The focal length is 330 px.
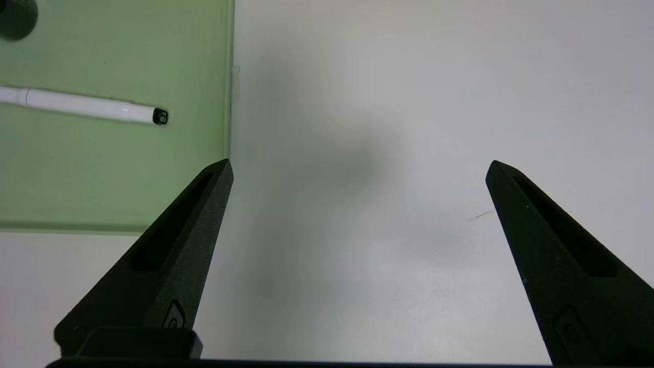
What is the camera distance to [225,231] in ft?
0.896

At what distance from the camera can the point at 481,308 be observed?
25.4 centimetres

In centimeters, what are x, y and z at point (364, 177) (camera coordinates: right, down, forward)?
(2.7, -0.7, 26.5)

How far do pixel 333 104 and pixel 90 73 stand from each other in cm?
21.4

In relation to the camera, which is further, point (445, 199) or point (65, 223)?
point (65, 223)

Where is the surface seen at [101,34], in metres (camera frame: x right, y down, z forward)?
(-0.198, -0.131, 0.284)

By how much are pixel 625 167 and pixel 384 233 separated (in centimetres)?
18.8

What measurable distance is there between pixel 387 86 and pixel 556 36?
0.136 metres

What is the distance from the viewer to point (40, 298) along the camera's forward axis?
286mm

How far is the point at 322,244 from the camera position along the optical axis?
0.873ft

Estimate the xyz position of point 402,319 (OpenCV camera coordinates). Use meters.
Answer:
(0.057, 0.104, 0.259)

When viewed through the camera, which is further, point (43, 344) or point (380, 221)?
point (43, 344)

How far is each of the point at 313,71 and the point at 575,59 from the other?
204 mm

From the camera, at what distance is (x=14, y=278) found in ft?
0.944

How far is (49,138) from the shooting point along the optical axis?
0.286 meters

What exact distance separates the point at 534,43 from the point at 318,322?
27.9 centimetres

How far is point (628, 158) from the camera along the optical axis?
24.8cm

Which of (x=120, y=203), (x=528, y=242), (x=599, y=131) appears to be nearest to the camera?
(x=528, y=242)

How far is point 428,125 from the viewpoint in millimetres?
262

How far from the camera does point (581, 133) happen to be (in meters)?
0.252

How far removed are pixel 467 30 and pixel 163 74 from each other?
253 millimetres

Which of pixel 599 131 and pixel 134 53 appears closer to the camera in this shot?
pixel 599 131

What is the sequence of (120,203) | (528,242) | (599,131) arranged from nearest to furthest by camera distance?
1. (528,242)
2. (599,131)
3. (120,203)
